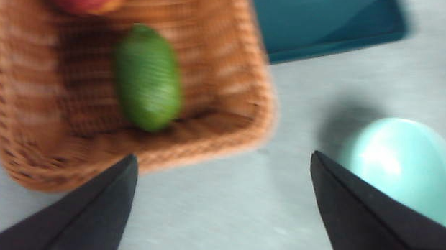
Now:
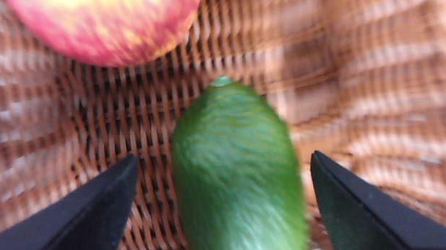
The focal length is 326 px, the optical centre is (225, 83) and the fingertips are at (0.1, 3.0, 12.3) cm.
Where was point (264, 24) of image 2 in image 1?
[162, 14]
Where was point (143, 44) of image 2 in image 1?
out of view
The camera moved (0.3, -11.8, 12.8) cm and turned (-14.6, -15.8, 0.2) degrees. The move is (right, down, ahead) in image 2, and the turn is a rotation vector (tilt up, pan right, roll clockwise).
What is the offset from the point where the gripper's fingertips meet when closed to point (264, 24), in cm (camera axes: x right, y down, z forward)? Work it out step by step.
In image 1: (162, 14)
Lens distortion: small
With the camera's turn undone = (162, 14) rotated by (14.6, 15.8, -0.2) degrees = (251, -78)
Parallax in y = -78 - 24 = -102 px
Pixels from centre = -78 - 83 = -161 px
Depth = (focal length * move down - pixels from centre * move ahead) / parallax = (326 * (-11.8) - (-161) * 12.8) / (-102) = (-3846.8 - (-2060.8)) / (-102) = -1786 / (-102) = 17.5 cm
Right of the camera = (x - centre x) * depth / focal length = (264 - 225) * 17.5 / 326 = 2.1 cm
Down from the camera = (y - centre y) * depth / focal length = (24 - 83) * 17.5 / 326 = -3.2 cm
From the fingertips = (right, down, depth) - fingertips = (2.1, -3.2, 17.5) - (0.1, 3.0, 12.3) = (2.0, -6.2, 5.2) cm
Would closing now pinch that exact spot? no
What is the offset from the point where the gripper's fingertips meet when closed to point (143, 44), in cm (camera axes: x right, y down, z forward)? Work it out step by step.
In image 1: out of view, so can't triangulate
Estimated depth ≈ 11.5 cm
Right of the camera = (x - centre x) * depth / focal length = (143 - 225) * 11.5 / 326 = -2.9 cm
Down from the camera = (y - centre y) * depth / focal length = (44 - 83) * 11.5 / 326 = -1.4 cm
From the fingertips = (right, down, depth) - fingertips = (-2.9, -1.4, 11.5) - (0.1, 3.0, 12.3) = (-3.0, -4.4, -0.8) cm
Would closing now pinch that exact spot? no
